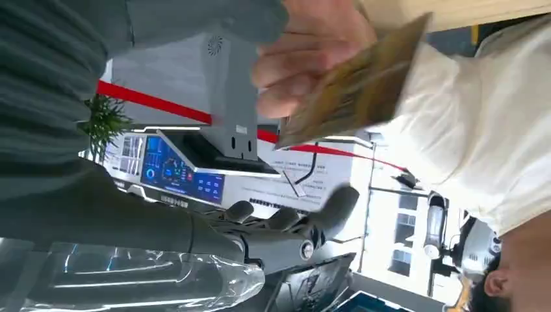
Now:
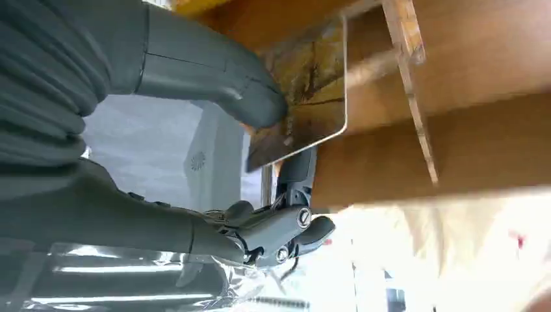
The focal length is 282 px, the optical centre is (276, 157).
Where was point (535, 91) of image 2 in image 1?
out of view
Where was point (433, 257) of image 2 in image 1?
[457, 146]
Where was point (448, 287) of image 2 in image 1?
[466, 180]
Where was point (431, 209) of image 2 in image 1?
[469, 91]
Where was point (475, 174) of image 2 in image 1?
out of view
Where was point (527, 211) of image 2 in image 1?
out of view
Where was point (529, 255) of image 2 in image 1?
out of view
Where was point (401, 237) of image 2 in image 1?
[424, 119]
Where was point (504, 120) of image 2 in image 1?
out of view
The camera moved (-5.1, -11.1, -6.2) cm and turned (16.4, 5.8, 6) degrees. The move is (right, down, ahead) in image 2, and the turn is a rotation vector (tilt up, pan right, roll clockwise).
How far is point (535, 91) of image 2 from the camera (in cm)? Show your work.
Match in image 1: out of view, so can't triangulate
Depth ≈ 17.3 cm
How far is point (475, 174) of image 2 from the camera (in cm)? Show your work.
Match in image 1: out of view, so can't triangulate
Depth ≈ 17.7 cm
